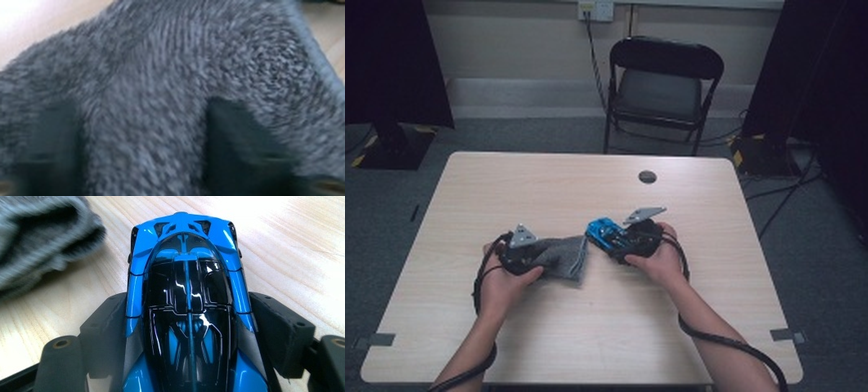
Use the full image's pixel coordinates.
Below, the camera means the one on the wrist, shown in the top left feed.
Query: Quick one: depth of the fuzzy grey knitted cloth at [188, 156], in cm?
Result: 9.5
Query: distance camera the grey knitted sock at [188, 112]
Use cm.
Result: 10.0
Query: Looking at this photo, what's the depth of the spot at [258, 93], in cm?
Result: 11.0
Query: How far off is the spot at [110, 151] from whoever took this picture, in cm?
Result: 9.2
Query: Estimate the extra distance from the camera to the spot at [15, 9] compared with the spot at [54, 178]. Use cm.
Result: 9.6
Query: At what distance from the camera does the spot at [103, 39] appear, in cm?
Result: 11.9
